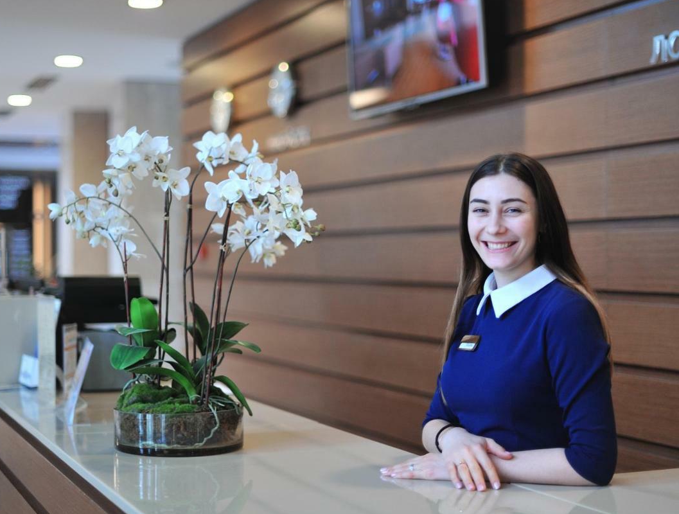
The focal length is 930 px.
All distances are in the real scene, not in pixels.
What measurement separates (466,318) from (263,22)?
141 inches

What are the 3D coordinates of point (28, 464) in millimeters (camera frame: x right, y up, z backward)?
(-754, -502, -2270)

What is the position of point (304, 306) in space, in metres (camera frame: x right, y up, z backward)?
(-0.18, -0.26, -4.84)

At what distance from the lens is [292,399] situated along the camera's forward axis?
500 centimetres

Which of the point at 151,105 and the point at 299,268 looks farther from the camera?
the point at 151,105

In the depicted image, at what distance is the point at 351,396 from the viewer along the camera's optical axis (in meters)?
4.42

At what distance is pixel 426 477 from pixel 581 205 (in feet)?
5.18

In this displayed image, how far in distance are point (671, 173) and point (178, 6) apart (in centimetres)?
349

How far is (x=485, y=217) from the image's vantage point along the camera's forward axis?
1.83 meters

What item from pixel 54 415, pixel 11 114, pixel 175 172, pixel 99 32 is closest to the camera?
pixel 175 172

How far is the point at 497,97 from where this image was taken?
3.40m

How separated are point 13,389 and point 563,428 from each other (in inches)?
75.8

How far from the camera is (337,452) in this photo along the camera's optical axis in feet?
6.34

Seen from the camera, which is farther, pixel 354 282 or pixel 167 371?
pixel 354 282

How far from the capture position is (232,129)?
18.3ft

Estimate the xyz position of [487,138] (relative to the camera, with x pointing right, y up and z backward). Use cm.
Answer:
(55, 44, -346)

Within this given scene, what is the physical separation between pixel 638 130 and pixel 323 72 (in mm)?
2143

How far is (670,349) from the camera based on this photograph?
2.67 m

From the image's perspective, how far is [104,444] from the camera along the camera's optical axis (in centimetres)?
207

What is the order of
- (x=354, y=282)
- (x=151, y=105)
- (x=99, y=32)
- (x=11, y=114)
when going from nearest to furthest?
(x=354, y=282) → (x=99, y=32) → (x=151, y=105) → (x=11, y=114)

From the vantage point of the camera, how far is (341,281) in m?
4.49

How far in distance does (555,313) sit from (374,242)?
2.55m

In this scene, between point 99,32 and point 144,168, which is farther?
point 99,32
